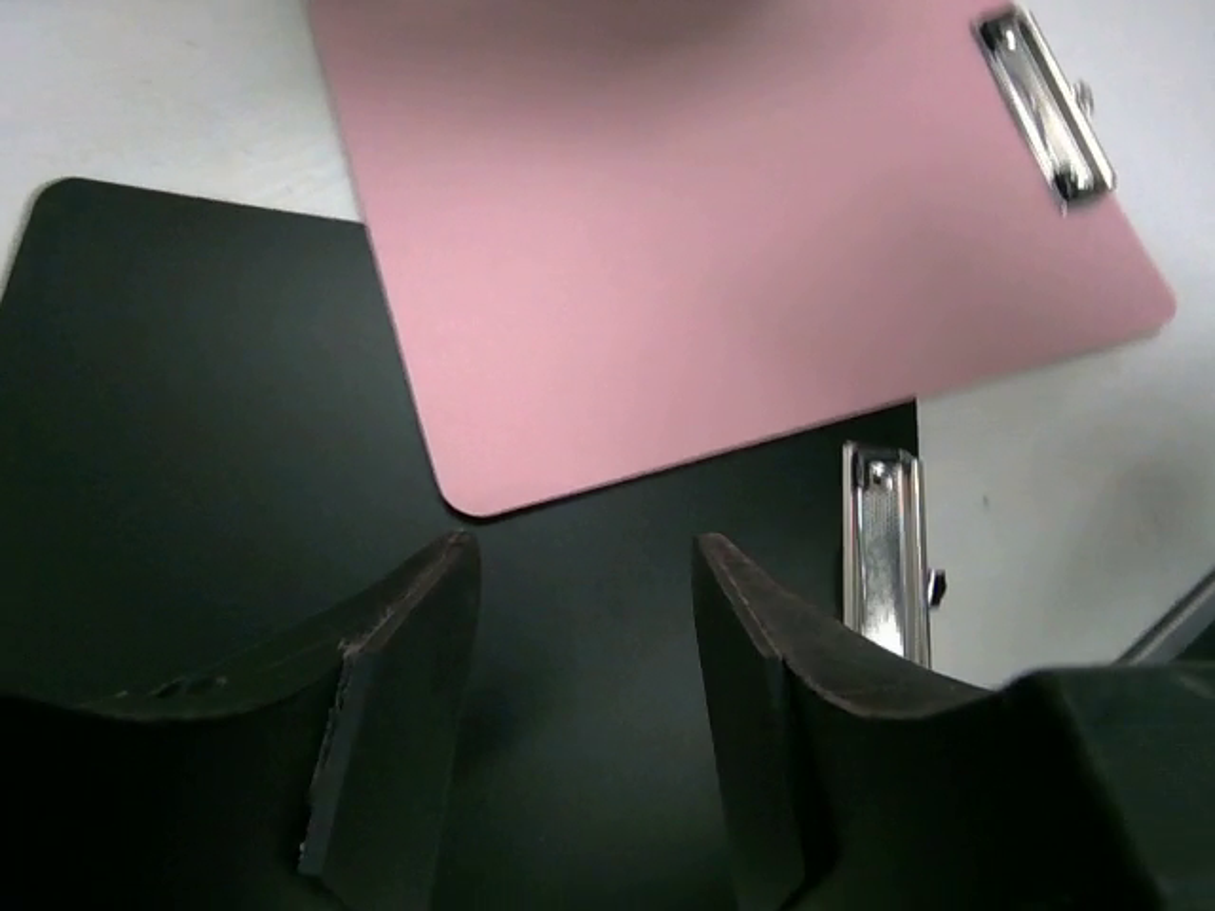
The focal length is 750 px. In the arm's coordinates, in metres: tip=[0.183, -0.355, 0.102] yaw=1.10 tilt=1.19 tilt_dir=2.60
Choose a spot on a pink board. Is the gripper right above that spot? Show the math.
Pink board: at (680, 232)
Going straight down, the gripper lands at: (543, 600)
Gap right in the image ~ 0.048 m
Gap up in the image ~ 0.135 m
Image right, in the arm's axes = (cos(yaw), sin(yaw)) = (cos(1.10), sin(1.10)) = (0.454, 0.891)
Image up, in the arm's axes = (-sin(yaw), cos(yaw)) = (-0.891, 0.454)
Move = gap right * image right + gap up * image up = 0.048 * (0.454, 0.891) + 0.135 * (-0.891, 0.454) = (-0.098, 0.104) m
Target = tip + move = (0.183, -0.355) + (-0.098, 0.104) = (0.085, -0.251) m
Distance to move = sqrt((-0.098)**2 + 0.104**2) = 0.143 m
Lined up (within 0.02 m)? 0.143 >= 0.02, so no
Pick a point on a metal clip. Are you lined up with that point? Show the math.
Metal clip: at (893, 587)
Going straight down, the gripper lands at: (543, 600)
Gap right in the image ~ 0.122 m
Gap up in the image ~ 0.006 m
Image right, in the arm's axes = (cos(yaw), sin(yaw)) = (cos(1.10), sin(1.10)) = (0.454, 0.891)
Image up, in the arm's axes = (-sin(yaw), cos(yaw)) = (-0.891, 0.454)
Move = gap right * image right + gap up * image up = 0.122 * (0.454, 0.891) + 0.006 * (-0.891, 0.454) = (0.050, 0.111) m
Target = tip + move = (0.183, -0.355) + (0.050, 0.111) = (0.233, -0.244) m
Distance to move = sqrt(0.050**2 + 0.111**2) = 0.122 m
Lined up (within 0.02 m)? 0.122 >= 0.02, so no
